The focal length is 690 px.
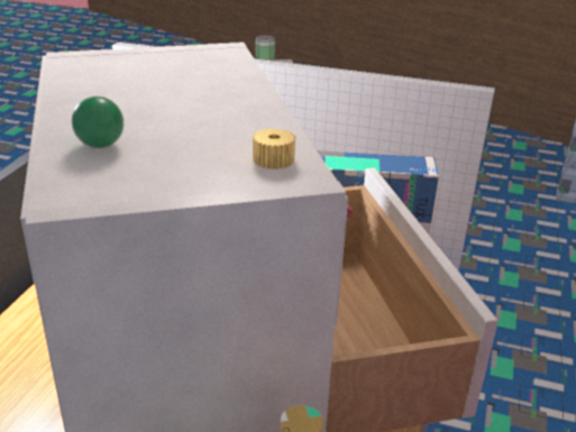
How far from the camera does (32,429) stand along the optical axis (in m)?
0.859

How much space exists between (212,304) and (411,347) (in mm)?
212

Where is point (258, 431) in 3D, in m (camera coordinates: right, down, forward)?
(-0.025, 0.186, 0.588)

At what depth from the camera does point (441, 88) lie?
1.118 metres

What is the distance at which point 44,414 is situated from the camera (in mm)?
881

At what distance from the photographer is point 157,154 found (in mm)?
533

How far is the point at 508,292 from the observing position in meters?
2.469

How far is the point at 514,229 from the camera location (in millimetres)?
2848

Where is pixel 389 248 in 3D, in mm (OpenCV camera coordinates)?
(119, 39, 816)

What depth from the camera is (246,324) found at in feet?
1.723

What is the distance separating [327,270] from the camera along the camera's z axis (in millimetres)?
519

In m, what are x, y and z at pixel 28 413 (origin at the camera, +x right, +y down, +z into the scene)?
(-0.337, 0.257, 0.882)

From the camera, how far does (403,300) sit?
0.787m
